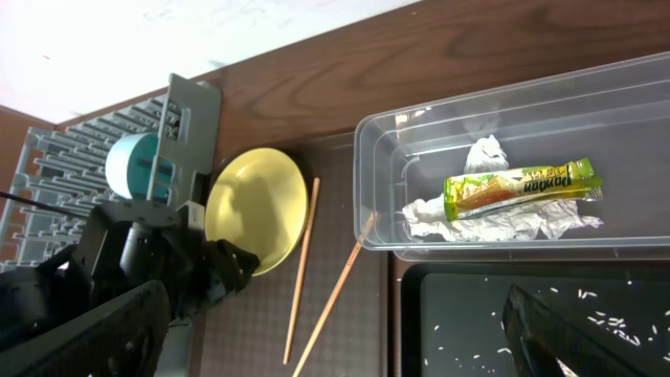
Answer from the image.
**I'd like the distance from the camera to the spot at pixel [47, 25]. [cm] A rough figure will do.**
55 cm

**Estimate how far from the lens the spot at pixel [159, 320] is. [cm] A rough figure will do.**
9 cm

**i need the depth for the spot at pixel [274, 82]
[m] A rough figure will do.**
0.56 m

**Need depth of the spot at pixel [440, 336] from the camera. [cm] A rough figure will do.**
35 cm

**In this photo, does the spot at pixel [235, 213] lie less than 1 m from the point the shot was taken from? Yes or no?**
yes

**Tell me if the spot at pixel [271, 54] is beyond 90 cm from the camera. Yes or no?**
no

